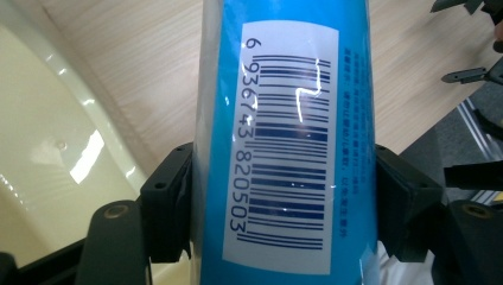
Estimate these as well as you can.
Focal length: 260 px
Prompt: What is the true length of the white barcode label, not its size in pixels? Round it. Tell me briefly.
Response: Somewhere around 6 centimeters.

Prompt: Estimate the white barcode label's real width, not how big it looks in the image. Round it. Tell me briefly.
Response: About 3 centimeters, judging by the image.

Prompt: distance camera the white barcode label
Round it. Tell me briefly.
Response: I'd say 6 centimeters.

